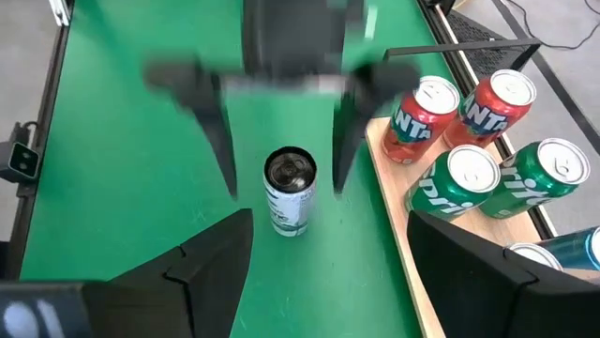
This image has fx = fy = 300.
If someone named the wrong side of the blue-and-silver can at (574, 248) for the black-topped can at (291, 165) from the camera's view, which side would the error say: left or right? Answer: Right
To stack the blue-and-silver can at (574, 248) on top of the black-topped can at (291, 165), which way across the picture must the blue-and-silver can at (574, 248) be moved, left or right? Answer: Left
